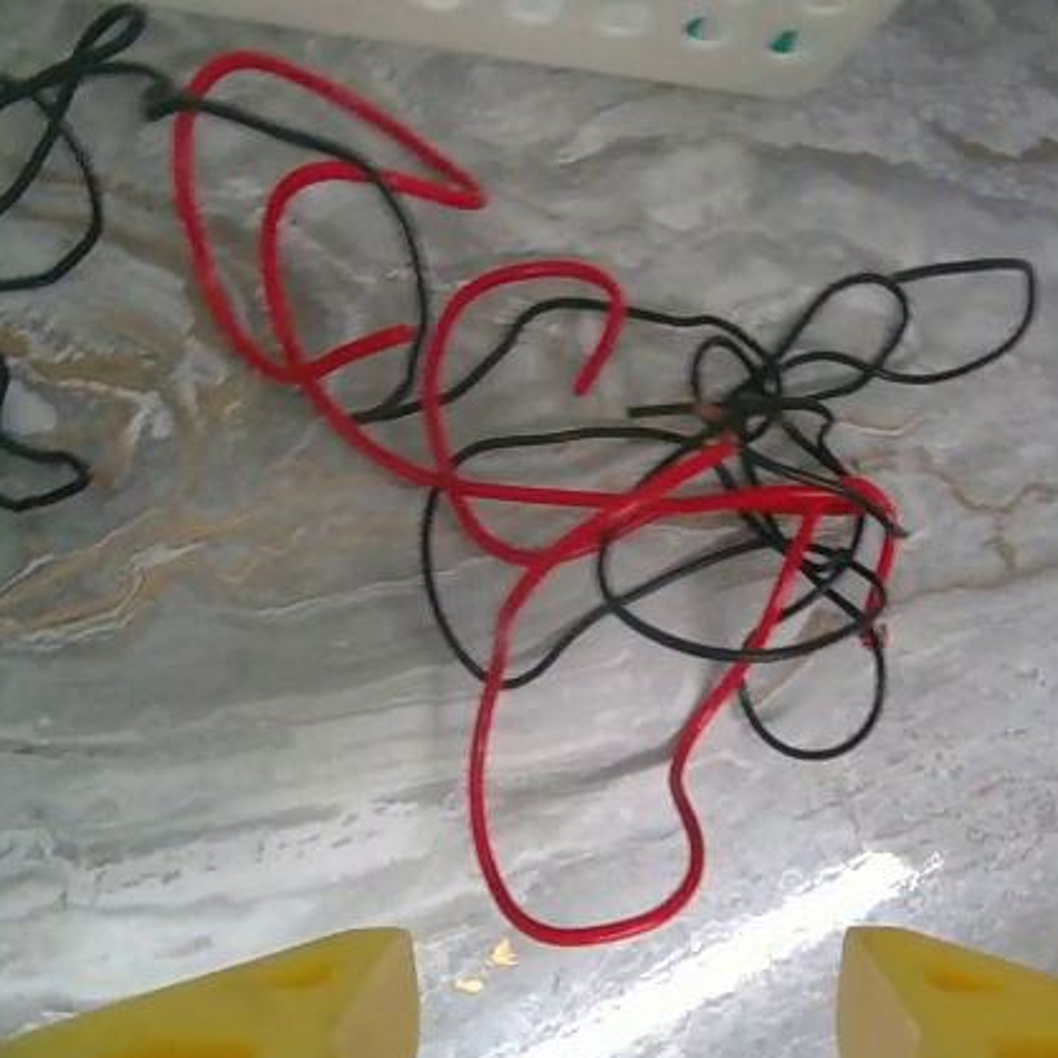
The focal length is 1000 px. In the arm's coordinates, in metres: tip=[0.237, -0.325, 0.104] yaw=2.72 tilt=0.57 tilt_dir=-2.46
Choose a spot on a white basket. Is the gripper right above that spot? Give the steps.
White basket: pixel (770, 49)
Spot straight below the gripper: (491, 836)
Gap right in the image: about 0.044 m
Gap up in the image: about 0.137 m
Image right, in the arm's axes = (cos(yaw), sin(yaw)) = (cos(2.72), sin(2.72)) = (-0.912, 0.409)
Image up, in the arm's axes = (-sin(yaw), cos(yaw)) = (-0.409, -0.912)
Move = gap right * image right + gap up * image up = 0.044 * (-0.912, 0.409) + 0.137 * (-0.409, -0.912) = (-0.096, -0.107) m
Target = tip + move = (0.237, -0.325) + (-0.096, -0.107) = (0.141, -0.432) m
Length of the move = sqrt((-0.096)^2 + (-0.107)^2) = 0.144 m
Lined up (within 0.02 m)? 0.144 >= 0.02, so no
